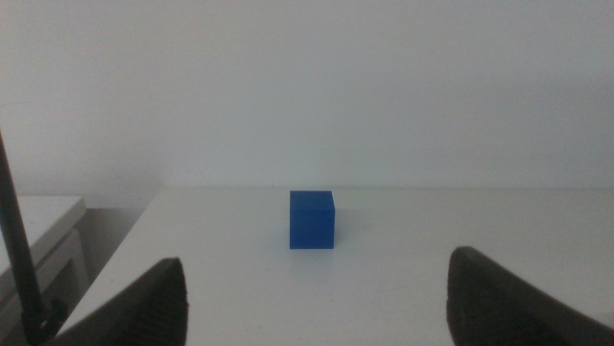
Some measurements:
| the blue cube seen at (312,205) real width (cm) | 4.9 |
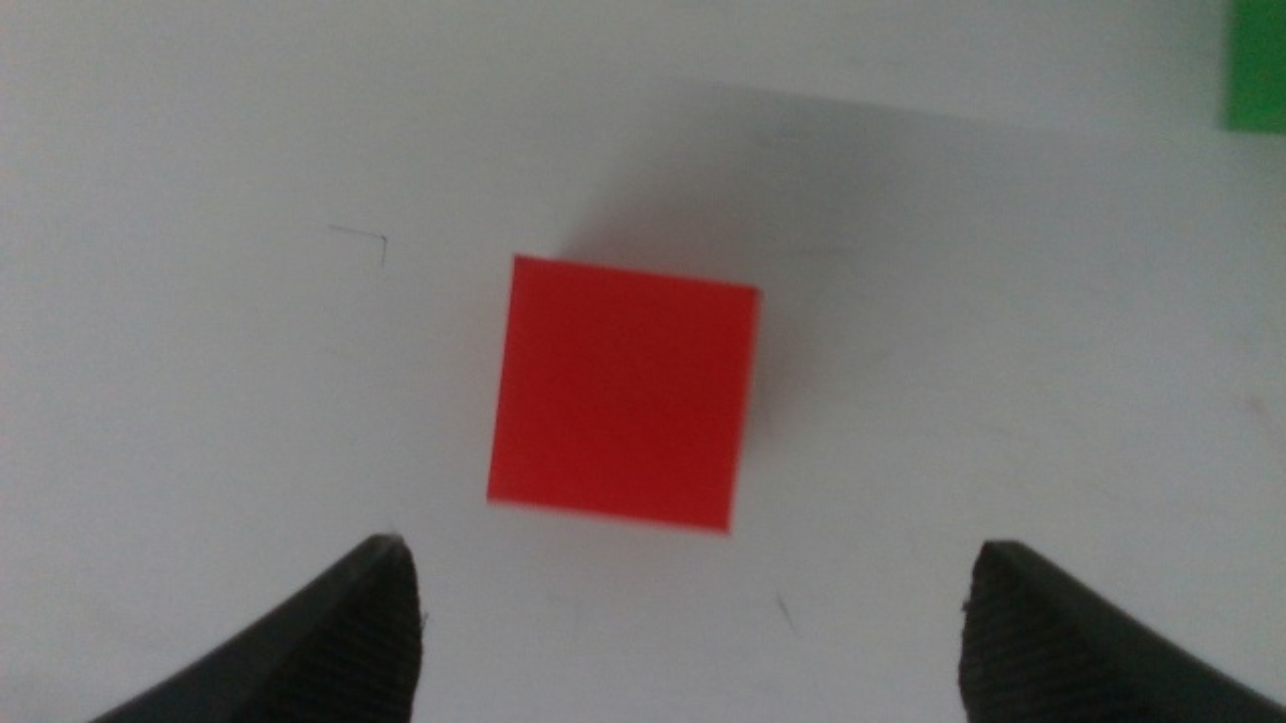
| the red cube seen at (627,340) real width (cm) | 4.8 |
